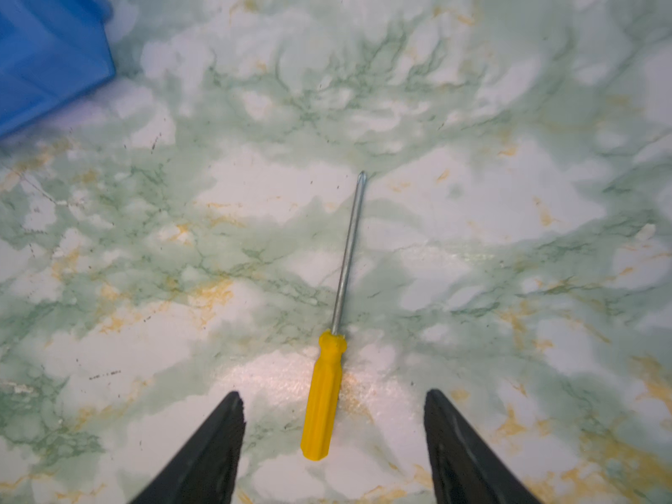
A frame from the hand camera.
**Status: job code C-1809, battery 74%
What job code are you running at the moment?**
The job code is C-1809.

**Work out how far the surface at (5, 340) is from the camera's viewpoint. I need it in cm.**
21.2

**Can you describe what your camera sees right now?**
A screwdriver with a yellow handle lies on a marble-patterned surface of white, green and yellowish tones. Part of a blue object shows in the top left corner, and my two dark gripper fingers reach in from the bottom edge.

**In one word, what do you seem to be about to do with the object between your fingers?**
Grasping

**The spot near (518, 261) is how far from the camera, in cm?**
16.9

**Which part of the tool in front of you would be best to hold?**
Hold it by its thick yellow handle, keeping the thin metal shaft clear.

